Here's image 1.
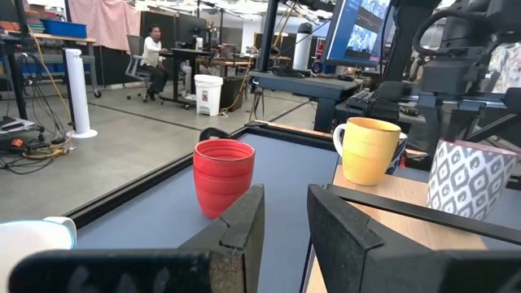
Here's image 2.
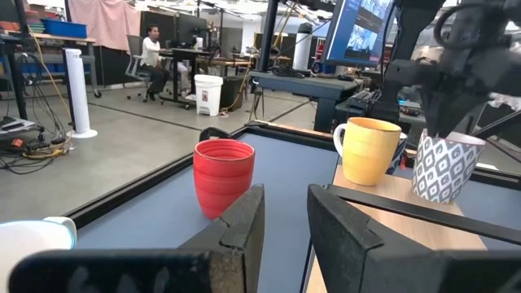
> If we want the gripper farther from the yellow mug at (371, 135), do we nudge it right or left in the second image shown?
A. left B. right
A.
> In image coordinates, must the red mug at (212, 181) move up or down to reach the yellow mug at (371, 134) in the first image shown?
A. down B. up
B.
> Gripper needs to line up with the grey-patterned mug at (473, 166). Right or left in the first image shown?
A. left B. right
B.
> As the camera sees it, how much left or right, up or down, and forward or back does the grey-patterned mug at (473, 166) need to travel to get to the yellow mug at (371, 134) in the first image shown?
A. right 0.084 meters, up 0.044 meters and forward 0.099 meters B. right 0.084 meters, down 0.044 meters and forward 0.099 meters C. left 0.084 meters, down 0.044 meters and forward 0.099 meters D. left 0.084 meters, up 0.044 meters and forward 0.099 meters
D.
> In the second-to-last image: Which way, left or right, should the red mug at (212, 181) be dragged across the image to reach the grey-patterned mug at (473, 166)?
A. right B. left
A.
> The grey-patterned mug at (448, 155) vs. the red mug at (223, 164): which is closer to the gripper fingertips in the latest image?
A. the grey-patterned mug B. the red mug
B.
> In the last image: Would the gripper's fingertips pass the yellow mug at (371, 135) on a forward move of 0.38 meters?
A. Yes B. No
A.
